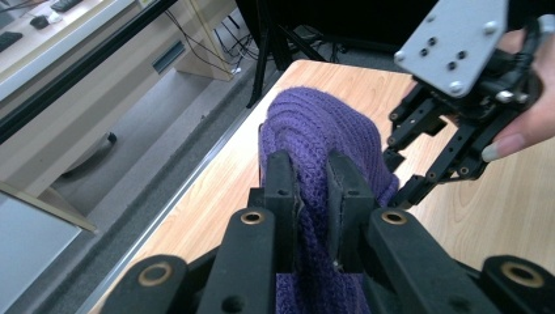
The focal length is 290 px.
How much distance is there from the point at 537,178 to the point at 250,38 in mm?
1917

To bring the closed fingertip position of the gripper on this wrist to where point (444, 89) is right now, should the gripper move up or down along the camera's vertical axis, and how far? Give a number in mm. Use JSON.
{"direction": "up", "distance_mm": 50}

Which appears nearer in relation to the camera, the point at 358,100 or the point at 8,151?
the point at 358,100

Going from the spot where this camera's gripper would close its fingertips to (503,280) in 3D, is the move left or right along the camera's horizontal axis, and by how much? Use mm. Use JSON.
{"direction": "right", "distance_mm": 32}

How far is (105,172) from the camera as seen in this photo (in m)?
1.619

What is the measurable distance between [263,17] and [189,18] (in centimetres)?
39.9

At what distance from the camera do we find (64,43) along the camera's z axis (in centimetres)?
107.0

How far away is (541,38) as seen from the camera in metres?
0.171

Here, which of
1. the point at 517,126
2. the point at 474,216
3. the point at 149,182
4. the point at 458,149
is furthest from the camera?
the point at 149,182

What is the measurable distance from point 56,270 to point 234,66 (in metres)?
1.457

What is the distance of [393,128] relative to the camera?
25.8cm

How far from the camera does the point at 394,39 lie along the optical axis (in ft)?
4.700

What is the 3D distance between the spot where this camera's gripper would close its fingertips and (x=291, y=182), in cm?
3.0

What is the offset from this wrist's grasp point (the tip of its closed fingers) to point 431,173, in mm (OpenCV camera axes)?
(110, 5, 107)

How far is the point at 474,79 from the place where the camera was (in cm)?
16.7

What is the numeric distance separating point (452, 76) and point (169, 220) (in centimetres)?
53.2

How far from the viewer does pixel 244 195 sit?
0.543 meters

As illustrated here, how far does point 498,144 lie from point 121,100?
1.460 meters

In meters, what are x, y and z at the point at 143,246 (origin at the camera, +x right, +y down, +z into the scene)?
(-0.257, 0.171, 0.540)

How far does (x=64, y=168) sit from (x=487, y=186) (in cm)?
147.5

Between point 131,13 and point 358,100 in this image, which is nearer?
point 358,100

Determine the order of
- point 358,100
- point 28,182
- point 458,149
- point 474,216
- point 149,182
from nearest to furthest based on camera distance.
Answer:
1. point 458,149
2. point 474,216
3. point 358,100
4. point 28,182
5. point 149,182

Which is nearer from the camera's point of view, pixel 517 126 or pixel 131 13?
pixel 517 126

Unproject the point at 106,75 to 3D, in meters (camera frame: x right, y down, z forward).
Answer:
(-0.753, -0.361, 1.241)

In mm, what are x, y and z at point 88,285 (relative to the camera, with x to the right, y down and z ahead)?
(-816, 554, 1212)

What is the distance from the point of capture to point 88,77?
1190 mm

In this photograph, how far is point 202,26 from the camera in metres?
1.552
